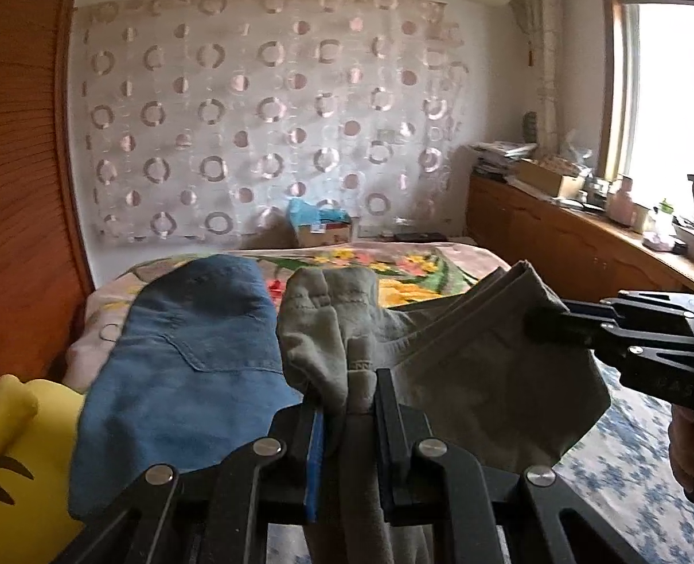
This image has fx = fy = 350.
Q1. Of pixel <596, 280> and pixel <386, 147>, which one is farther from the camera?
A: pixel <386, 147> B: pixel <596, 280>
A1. A

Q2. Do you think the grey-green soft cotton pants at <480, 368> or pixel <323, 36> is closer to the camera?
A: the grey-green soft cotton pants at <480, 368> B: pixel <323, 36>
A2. A

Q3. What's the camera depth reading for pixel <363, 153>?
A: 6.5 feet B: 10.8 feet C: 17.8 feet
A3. A

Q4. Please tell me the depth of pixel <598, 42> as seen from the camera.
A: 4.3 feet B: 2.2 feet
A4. A

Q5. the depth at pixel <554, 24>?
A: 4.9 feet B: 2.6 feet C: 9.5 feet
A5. A

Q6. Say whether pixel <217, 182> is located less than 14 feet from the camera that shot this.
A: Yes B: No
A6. A

